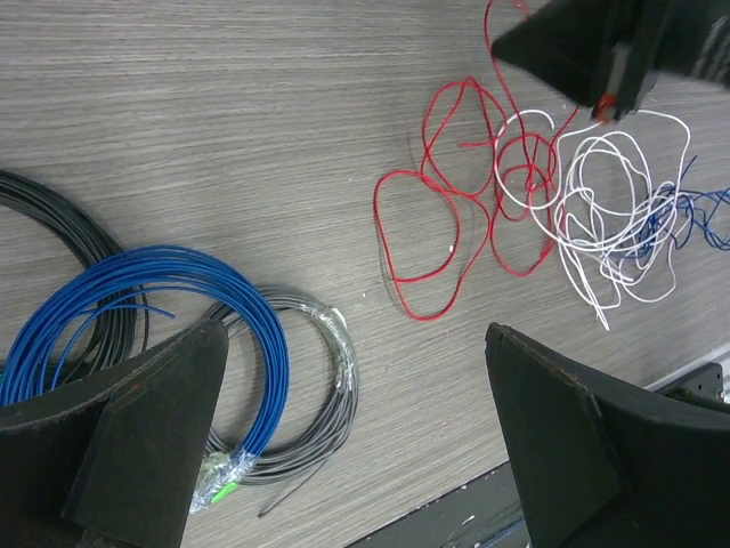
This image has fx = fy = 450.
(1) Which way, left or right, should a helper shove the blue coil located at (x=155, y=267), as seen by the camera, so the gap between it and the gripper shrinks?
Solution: Right
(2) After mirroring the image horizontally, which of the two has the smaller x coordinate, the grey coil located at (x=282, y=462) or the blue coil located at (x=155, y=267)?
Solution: The grey coil
